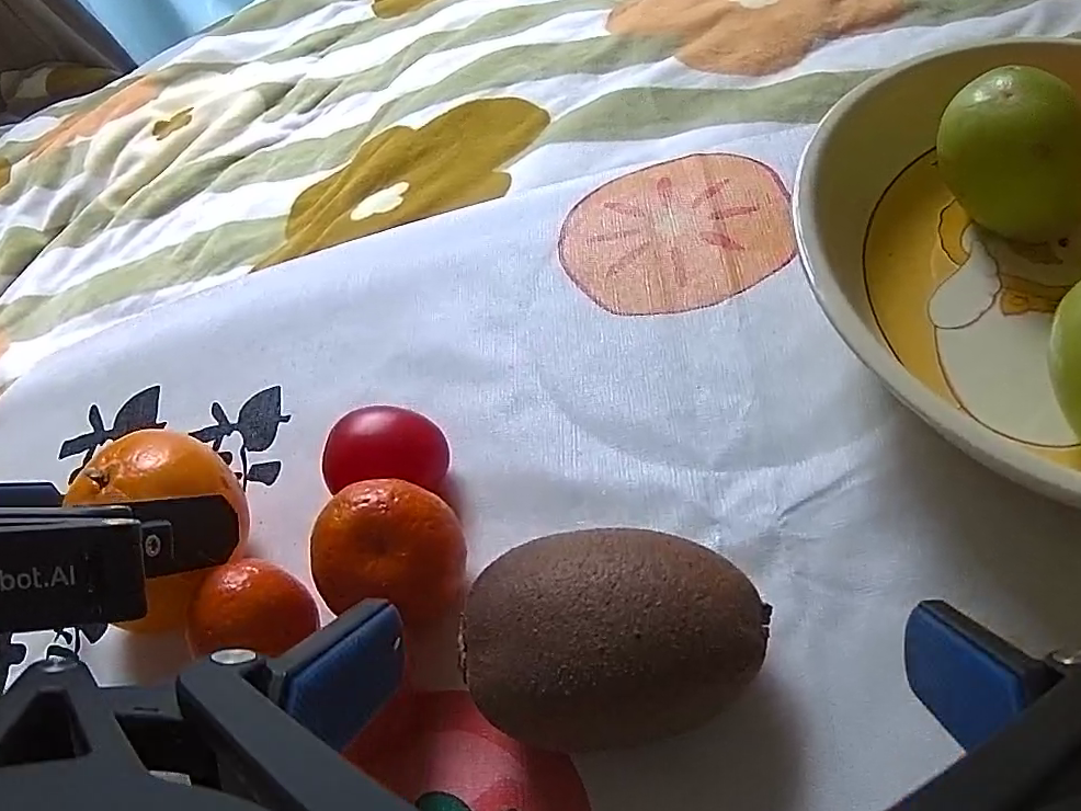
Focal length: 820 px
1. Is the kiwi more than 10 centimetres wide, edge to edge? (Y/N)
N.
2. Which object, the kiwi or the bowl, has more distance to the camera? Tell me briefly.
The bowl is the more distant one.
3. How far away from the viewer does the green fruit at pixel (1017, 144) sit (cm)? Tell me briefly.
Estimated at 20.5 centimetres.
